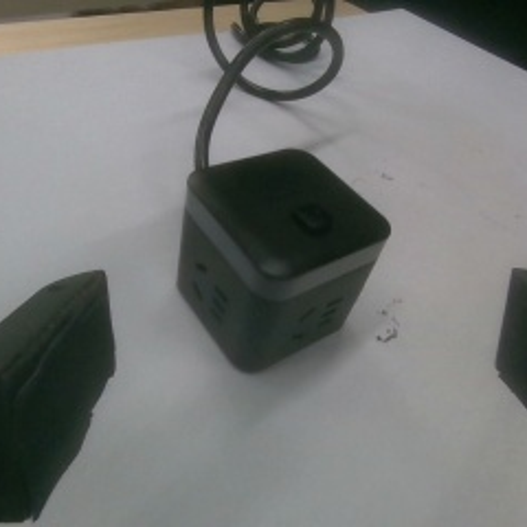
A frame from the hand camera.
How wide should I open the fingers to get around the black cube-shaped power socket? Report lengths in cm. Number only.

7.9

